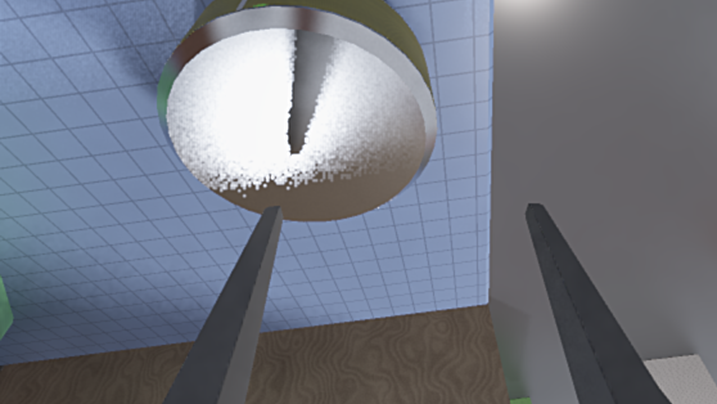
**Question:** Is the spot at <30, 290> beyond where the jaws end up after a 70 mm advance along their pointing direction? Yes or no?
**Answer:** no

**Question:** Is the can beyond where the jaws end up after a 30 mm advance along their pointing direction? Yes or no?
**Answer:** no

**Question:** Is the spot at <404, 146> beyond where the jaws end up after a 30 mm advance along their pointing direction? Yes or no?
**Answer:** no

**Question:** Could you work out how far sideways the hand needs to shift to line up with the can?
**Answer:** 29 mm left

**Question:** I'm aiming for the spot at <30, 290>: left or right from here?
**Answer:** left

